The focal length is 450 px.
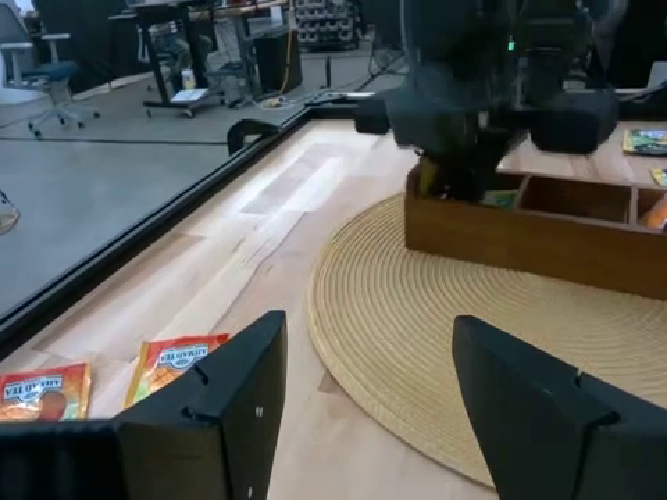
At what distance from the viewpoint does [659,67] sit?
0.778m

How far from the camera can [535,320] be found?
0.948 ft

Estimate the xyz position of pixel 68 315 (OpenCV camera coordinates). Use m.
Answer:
(-0.205, 0.051, 0.346)

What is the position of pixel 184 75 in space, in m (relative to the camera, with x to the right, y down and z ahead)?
(-1.368, -1.596, 4.117)

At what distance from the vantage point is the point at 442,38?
26.1cm

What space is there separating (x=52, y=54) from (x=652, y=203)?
4.338 metres

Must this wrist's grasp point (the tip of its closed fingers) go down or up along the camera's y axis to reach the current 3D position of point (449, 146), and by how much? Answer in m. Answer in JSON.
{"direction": "up", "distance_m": 0.095}

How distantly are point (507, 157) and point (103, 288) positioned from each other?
1.436 ft

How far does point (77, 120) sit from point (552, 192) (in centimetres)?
460.5

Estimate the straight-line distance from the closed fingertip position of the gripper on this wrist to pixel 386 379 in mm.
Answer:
161

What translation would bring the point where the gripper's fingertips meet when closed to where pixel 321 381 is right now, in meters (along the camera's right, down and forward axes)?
(-0.017, 0.057, 0.155)

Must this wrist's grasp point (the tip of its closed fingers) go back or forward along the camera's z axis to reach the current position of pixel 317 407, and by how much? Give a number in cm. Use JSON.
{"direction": "forward", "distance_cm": 13.9}

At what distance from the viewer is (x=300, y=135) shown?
0.662 meters

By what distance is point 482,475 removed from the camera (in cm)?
20.3

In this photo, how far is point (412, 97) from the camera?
309 mm

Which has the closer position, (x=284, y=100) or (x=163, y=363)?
(x=163, y=363)

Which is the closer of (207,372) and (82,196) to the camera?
(207,372)

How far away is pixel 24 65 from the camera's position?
355.7cm

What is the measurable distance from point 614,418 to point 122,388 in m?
0.281

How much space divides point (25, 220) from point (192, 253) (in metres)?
2.740

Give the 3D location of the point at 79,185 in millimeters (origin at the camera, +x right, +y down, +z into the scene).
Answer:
(-1658, -422, 2930)

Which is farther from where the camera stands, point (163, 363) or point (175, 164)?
point (175, 164)

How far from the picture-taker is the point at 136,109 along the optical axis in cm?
447.2

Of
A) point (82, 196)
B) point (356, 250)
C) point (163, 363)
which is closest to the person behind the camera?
point (163, 363)

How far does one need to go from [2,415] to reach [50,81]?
13.596ft

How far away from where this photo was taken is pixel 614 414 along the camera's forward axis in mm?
62

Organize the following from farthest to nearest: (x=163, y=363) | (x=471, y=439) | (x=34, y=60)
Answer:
(x=34, y=60) > (x=163, y=363) > (x=471, y=439)
